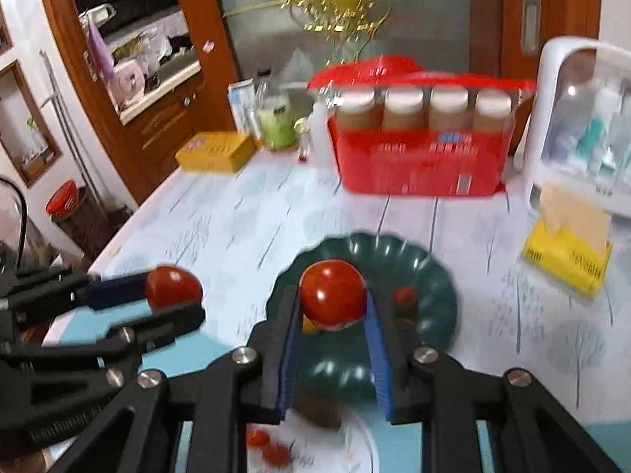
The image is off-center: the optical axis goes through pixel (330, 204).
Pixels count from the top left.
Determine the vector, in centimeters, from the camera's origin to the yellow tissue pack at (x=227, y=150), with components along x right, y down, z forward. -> (-23.5, -13.9, 66.4)
